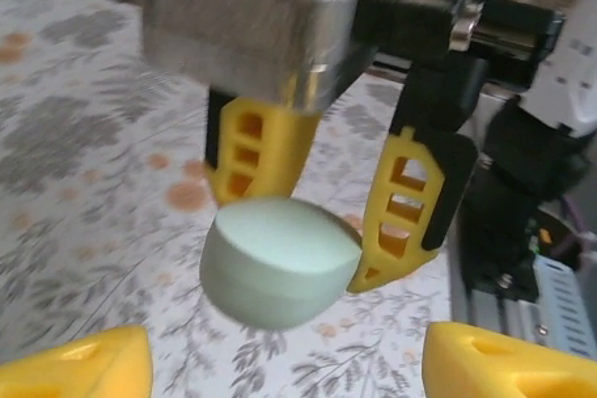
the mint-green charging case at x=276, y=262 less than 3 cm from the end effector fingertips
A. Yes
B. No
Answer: B. No
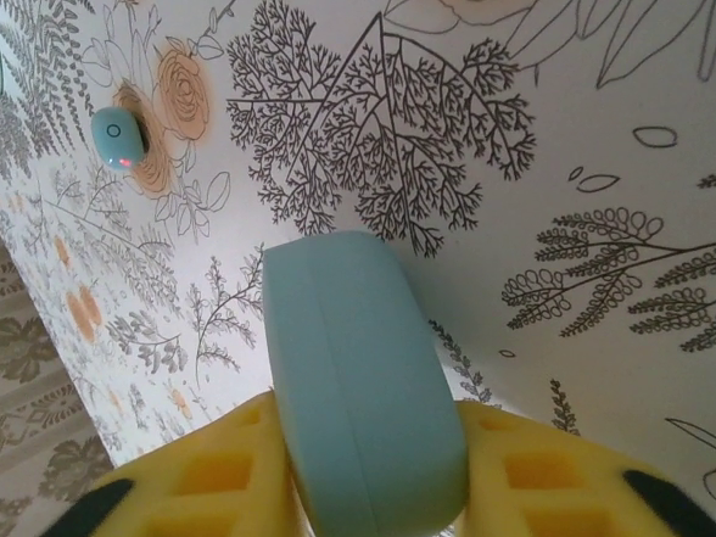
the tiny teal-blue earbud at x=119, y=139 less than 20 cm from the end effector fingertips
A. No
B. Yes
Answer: B. Yes
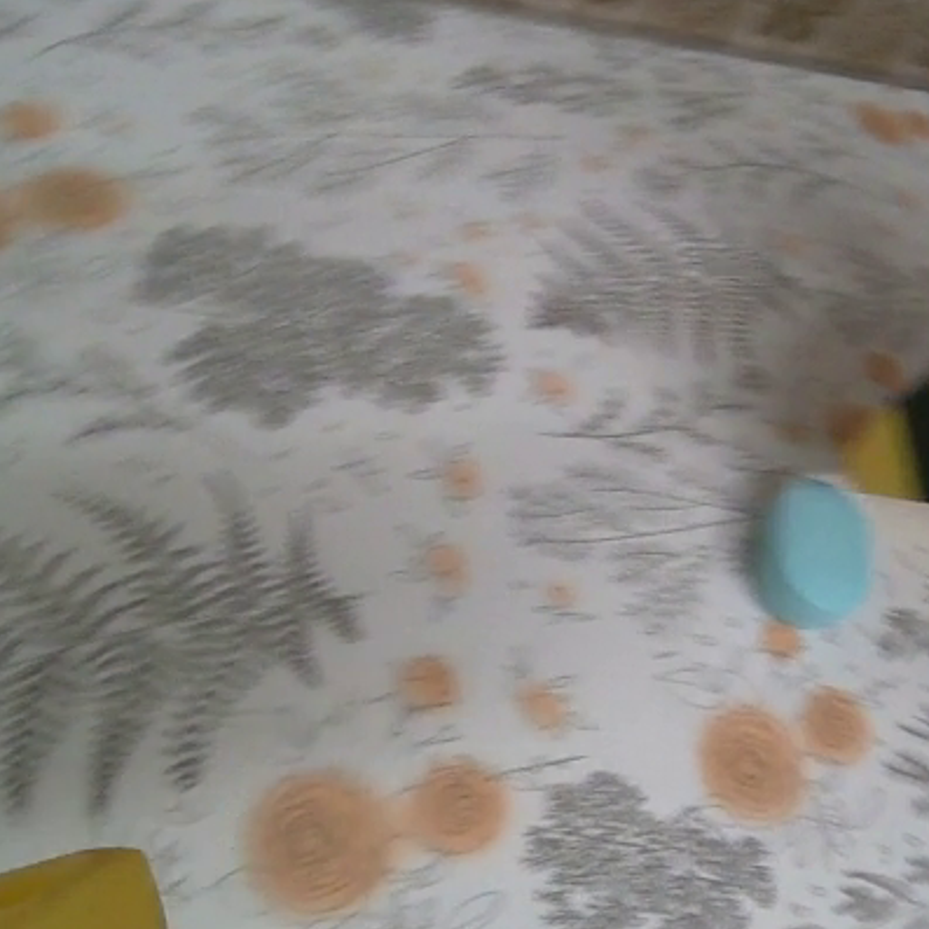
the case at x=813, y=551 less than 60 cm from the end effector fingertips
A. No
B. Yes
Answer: B. Yes
